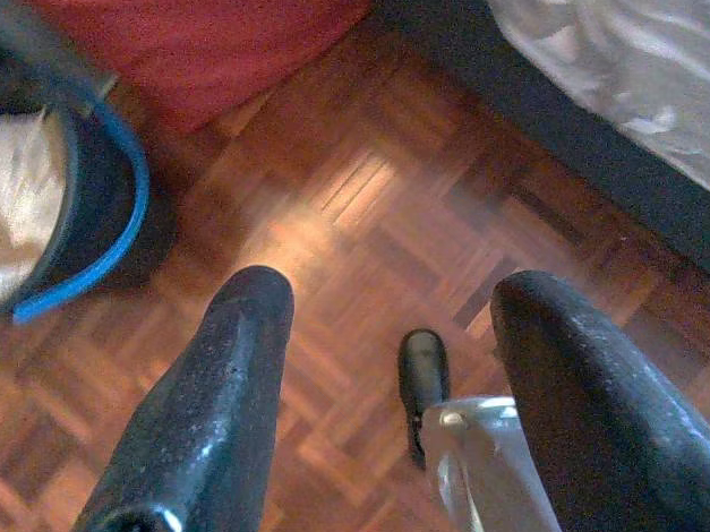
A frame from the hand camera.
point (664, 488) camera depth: 5.3 centimetres.
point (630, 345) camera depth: 6.9 centimetres.
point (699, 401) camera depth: 63.7 centimetres.
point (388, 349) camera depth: 67.2 centimetres.
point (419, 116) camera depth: 67.1 centimetres.
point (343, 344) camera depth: 67.8 centimetres.
